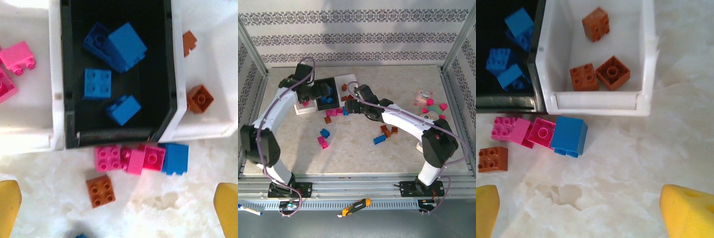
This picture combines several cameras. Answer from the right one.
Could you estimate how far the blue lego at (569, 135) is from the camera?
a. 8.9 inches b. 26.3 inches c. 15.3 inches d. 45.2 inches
a. 8.9 inches

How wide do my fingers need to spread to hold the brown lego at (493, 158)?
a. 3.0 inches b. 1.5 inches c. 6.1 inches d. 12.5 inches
b. 1.5 inches

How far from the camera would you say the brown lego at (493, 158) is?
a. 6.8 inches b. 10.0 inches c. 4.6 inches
b. 10.0 inches

